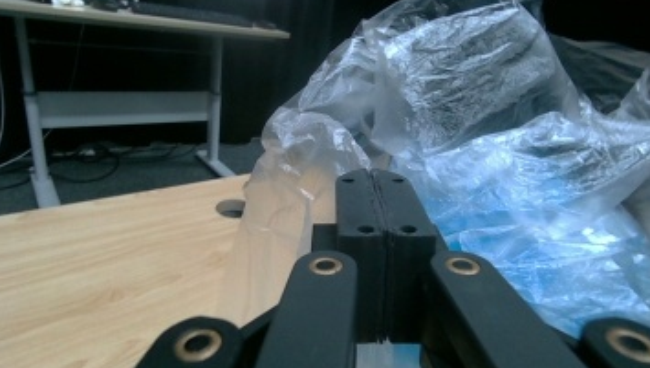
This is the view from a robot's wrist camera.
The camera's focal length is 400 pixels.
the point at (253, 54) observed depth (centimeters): 218.7
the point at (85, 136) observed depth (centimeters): 191.5
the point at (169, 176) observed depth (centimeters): 188.4
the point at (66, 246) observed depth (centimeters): 40.1
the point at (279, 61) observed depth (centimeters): 231.2
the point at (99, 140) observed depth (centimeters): 196.2
